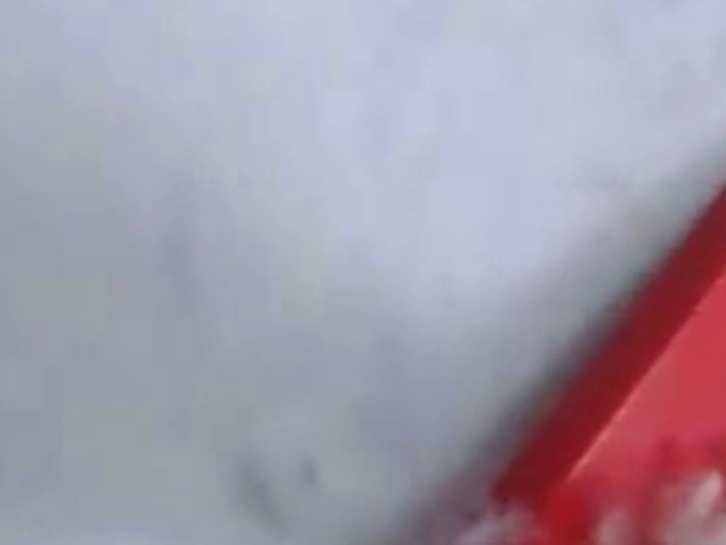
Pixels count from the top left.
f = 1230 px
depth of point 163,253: 131 mm
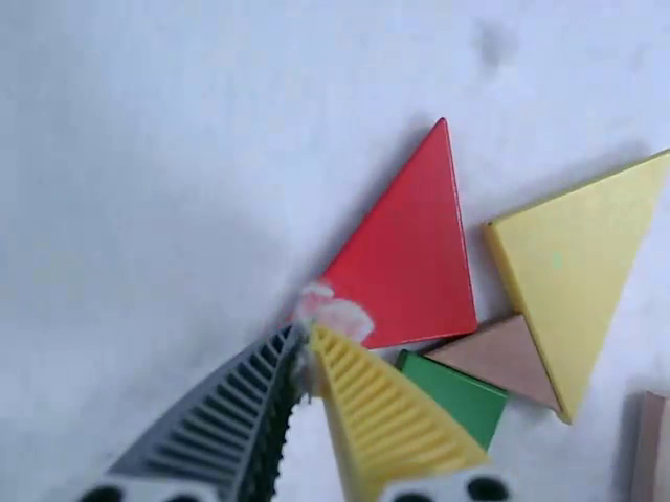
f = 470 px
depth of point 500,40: 157 mm
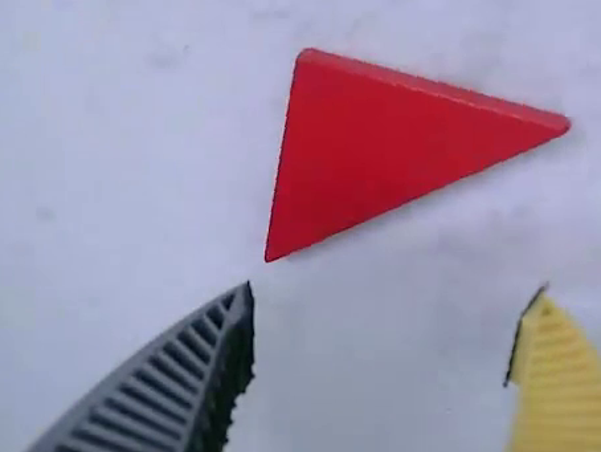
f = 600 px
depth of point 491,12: 141 mm
